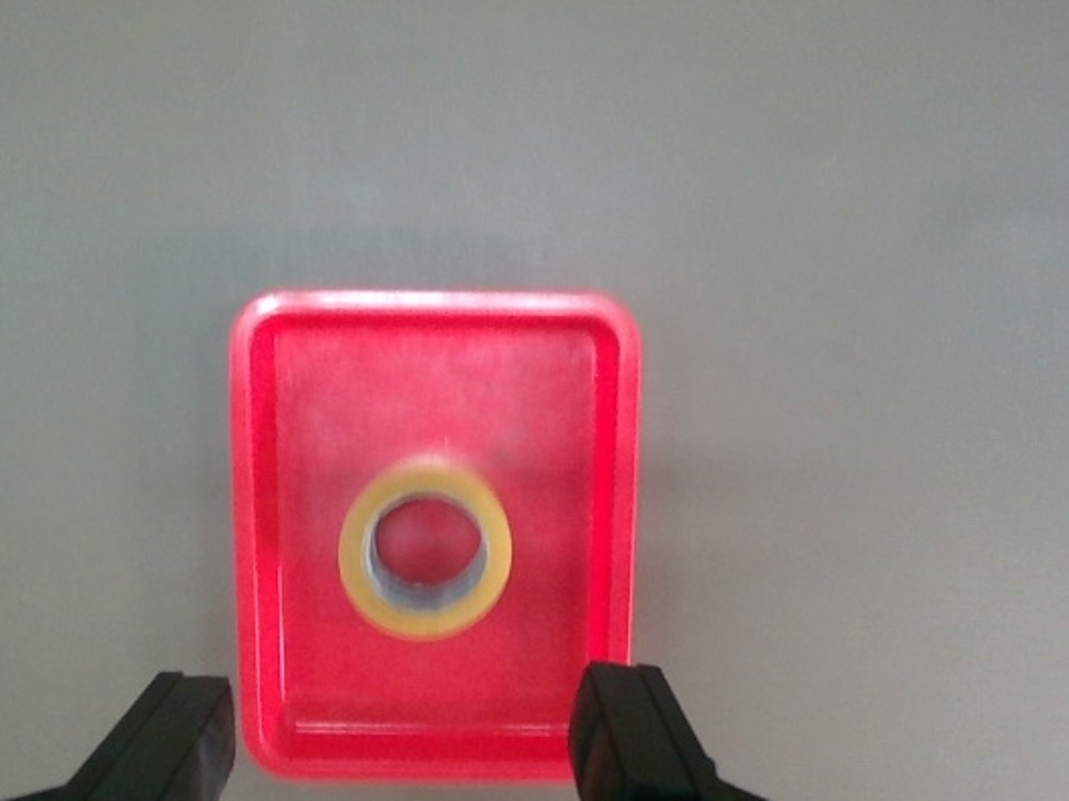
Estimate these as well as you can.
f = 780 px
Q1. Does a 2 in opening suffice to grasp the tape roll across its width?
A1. nope

